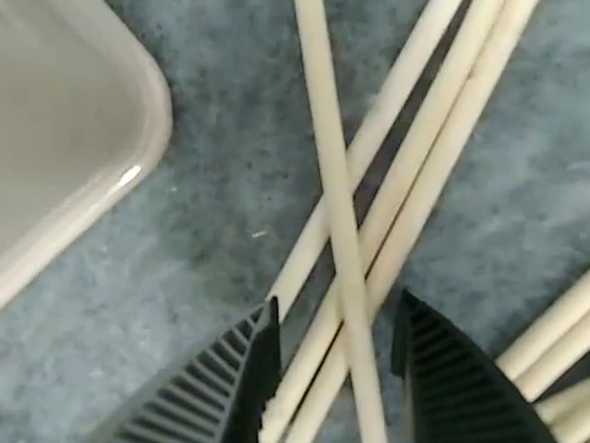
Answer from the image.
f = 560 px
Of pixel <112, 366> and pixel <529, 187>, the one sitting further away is pixel <112, 366>.
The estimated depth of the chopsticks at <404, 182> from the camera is 11.8 cm.
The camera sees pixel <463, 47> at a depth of 10.9 cm.
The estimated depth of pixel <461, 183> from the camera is 12.0 cm.
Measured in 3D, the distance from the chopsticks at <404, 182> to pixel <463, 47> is 2.9 cm.
